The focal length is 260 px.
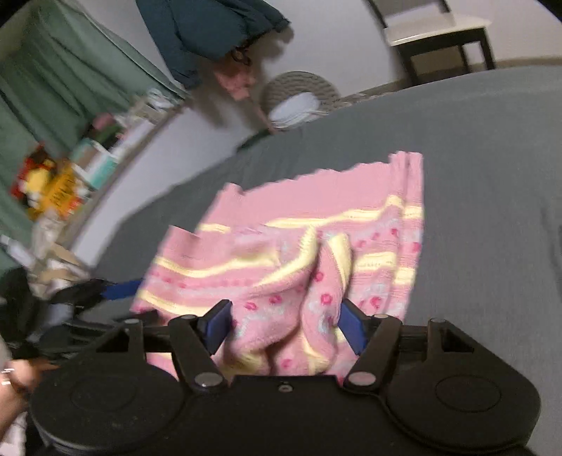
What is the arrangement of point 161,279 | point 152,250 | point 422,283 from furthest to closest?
point 152,250
point 161,279
point 422,283

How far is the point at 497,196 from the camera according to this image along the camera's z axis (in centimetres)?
14.0

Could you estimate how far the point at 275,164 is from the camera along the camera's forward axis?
341mm

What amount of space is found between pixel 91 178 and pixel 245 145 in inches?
29.30

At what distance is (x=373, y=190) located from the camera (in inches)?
8.12

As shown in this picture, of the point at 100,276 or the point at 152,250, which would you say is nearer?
the point at 152,250

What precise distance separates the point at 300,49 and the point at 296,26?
0.462 feet

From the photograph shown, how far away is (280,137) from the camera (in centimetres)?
38.9

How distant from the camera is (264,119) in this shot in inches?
52.47

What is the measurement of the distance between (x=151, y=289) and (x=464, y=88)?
43.6 centimetres

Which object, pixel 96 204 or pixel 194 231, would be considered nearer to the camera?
pixel 194 231

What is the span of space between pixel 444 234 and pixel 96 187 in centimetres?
111.8

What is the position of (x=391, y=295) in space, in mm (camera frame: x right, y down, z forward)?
(63, 32, 146)

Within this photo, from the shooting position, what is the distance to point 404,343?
7.8 cm

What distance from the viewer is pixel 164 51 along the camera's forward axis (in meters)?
0.77

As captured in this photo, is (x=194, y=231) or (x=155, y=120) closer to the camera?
(x=194, y=231)

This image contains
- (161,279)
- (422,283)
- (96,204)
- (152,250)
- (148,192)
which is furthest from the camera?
(148,192)

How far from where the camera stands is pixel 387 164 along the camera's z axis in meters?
0.21

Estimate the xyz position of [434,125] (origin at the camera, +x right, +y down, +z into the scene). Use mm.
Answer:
(152, -121, 217)

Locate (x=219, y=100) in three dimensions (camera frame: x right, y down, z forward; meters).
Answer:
(-0.400, -0.848, 1.338)

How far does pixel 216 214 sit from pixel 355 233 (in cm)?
19.2

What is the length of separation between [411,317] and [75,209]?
43.04 inches

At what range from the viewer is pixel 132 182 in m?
0.89
